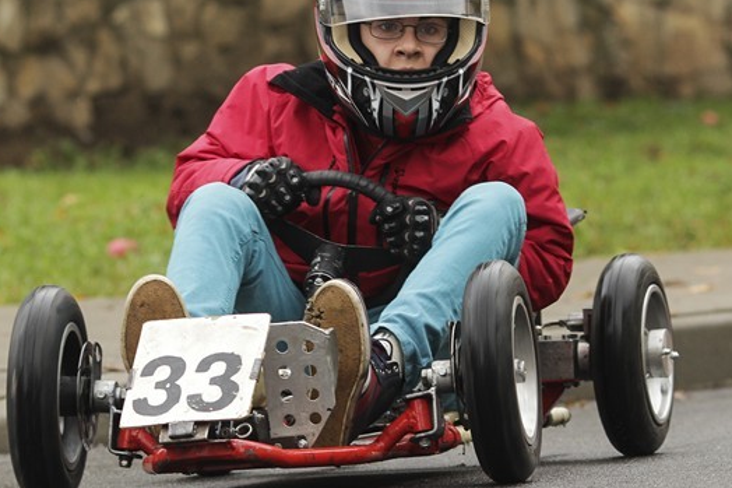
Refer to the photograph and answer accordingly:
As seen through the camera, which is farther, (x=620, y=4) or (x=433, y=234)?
(x=620, y=4)

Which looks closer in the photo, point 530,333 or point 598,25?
point 530,333

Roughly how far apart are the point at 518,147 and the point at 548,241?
260mm

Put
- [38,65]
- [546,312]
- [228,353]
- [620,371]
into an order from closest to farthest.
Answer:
[228,353] < [620,371] < [546,312] < [38,65]

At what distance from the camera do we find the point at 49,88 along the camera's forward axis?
2601 cm

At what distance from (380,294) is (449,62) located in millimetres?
640

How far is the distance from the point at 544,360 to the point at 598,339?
189mm

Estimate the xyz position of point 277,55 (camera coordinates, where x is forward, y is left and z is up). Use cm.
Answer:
(2751, 59, 126)

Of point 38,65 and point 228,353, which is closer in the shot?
point 228,353

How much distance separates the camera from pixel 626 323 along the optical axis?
35.0 feet

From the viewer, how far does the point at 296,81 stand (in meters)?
11.2

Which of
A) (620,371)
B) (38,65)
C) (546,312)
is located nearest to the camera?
(620,371)

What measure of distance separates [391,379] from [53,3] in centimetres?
1662

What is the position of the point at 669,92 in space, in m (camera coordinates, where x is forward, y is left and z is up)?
(30.50, -2.25, 1.12)

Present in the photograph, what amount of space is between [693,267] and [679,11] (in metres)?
11.4

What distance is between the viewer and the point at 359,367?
9.24 meters

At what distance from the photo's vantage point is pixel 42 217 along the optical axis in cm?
2126

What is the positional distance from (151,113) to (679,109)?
438 cm

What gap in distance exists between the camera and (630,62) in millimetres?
30184

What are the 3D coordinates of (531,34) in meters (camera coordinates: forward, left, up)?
(29.28, -1.18, 1.49)

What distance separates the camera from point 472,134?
1098 cm

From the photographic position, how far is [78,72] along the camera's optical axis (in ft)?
86.1

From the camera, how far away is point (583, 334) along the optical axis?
11.1 metres
